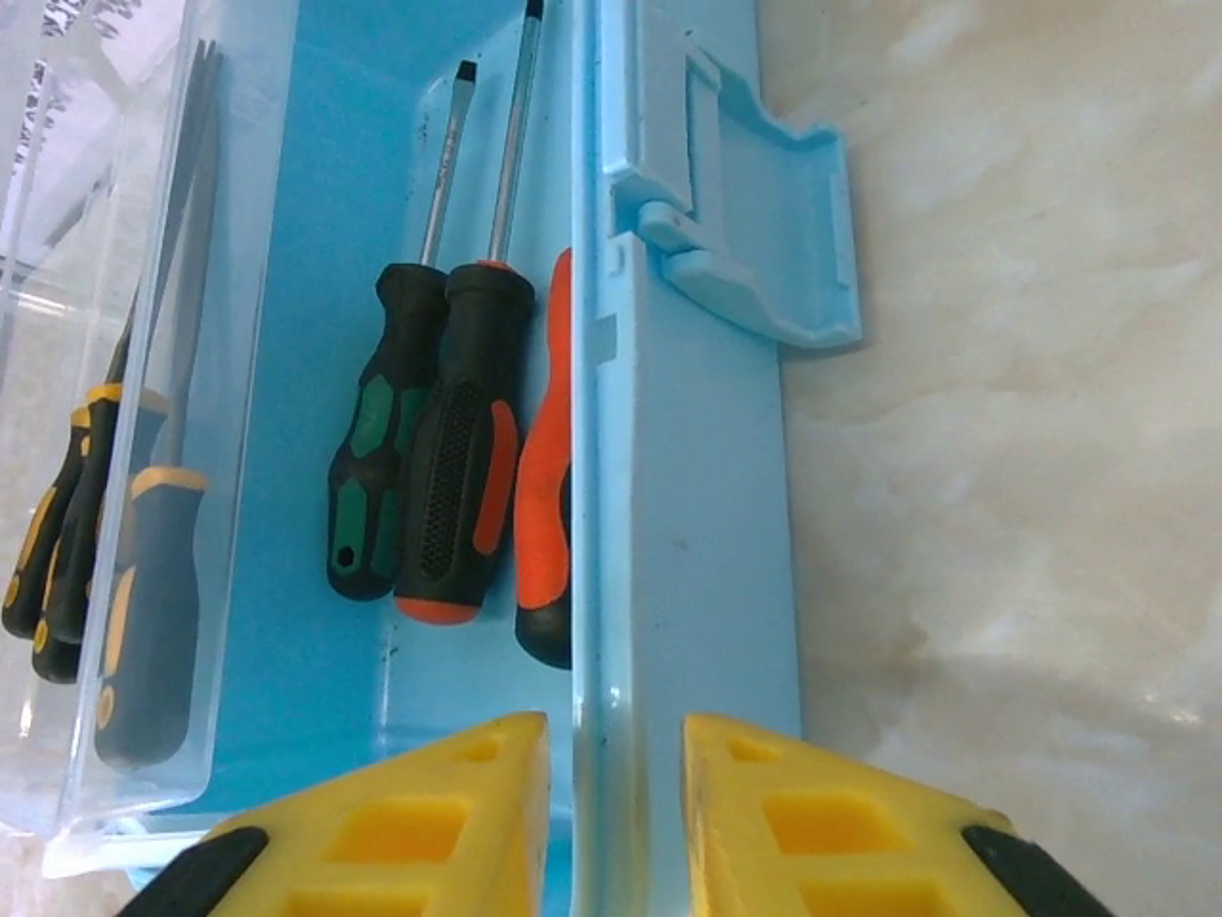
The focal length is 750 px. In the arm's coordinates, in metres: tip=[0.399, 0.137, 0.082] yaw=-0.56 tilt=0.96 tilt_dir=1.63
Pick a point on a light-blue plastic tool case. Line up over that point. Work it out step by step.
Light-blue plastic tool case: at (688, 478)
Going straight down, the gripper lands at: (633, 748)
Error right in the picture ≈ -0.004 m
Error up in the picture ≈ 0.040 m
Picture right, in the arm's axes = (cos(yaw), sin(yaw)) = (cos(-0.56), sin(-0.56)) = (0.847, -0.531)
Picture up, in the arm's axes = (-sin(yaw), cos(yaw)) = (0.531, 0.847)
Move = error right × picture right + error up × picture up = -0.004 × (0.847, -0.531) + 0.040 × (0.531, 0.847) = (0.018, 0.036) m
New position = tip + move = (0.399, 0.137) + (0.018, 0.036) = (0.417, 0.173) m
Length of the move = √(0.018² + 0.036²) = 0.040 m
Lined up already (within 0.02 m)? 0.040 ≥ 0.02, so no
